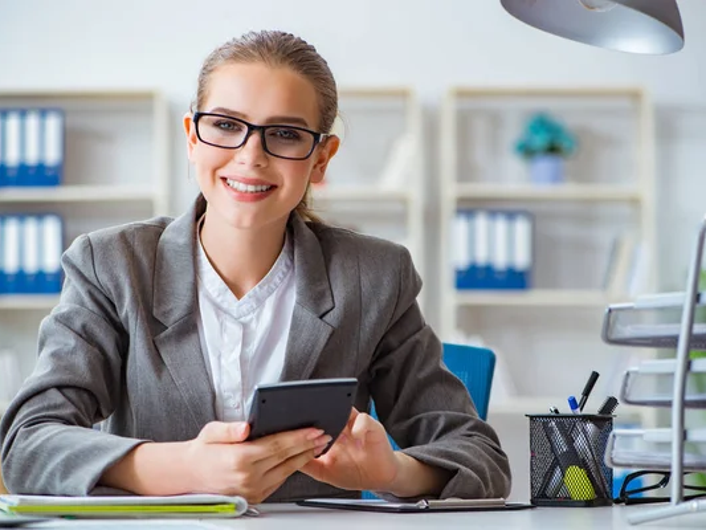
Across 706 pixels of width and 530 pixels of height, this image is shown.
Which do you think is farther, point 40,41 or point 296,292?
point 40,41

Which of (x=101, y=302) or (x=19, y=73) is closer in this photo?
(x=101, y=302)

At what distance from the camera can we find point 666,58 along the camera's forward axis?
4.73 m

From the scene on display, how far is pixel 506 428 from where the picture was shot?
461 centimetres

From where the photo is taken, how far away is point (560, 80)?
4741mm

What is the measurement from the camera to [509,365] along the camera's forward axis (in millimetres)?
4656

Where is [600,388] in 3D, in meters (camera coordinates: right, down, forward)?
(1.05, 0.52, 4.61)

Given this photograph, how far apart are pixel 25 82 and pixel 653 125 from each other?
8.95 feet

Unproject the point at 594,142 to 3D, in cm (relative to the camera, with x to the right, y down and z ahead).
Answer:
(105, -53, 474)

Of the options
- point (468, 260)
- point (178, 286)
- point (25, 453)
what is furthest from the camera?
point (468, 260)

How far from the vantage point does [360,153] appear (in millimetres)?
4692

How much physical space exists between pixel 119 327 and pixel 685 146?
368 centimetres

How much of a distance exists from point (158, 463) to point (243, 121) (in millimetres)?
527

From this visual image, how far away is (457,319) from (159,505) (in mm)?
3602

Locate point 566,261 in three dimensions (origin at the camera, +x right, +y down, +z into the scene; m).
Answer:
(0.92, -0.01, 4.69)

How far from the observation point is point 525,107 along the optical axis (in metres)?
4.72

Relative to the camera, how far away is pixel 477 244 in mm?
4397

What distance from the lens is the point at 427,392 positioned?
1.67 meters

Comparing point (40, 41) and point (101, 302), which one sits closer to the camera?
point (101, 302)

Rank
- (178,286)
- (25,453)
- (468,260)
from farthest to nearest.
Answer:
(468,260)
(178,286)
(25,453)

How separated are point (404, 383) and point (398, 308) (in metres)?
0.12

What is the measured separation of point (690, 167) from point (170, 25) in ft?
7.69

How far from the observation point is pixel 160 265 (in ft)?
5.35
